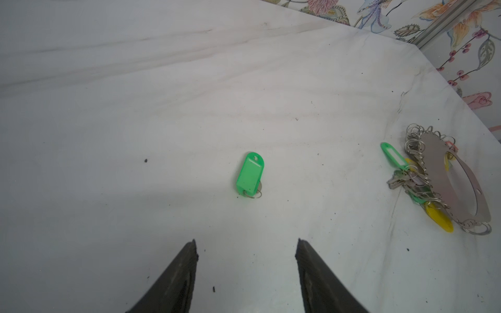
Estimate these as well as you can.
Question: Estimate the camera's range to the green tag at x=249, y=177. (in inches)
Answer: Depth: 6.8 in.

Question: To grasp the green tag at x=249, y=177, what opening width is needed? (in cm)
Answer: Close to 2.1 cm.

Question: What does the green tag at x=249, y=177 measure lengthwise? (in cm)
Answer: Roughly 4.5 cm.

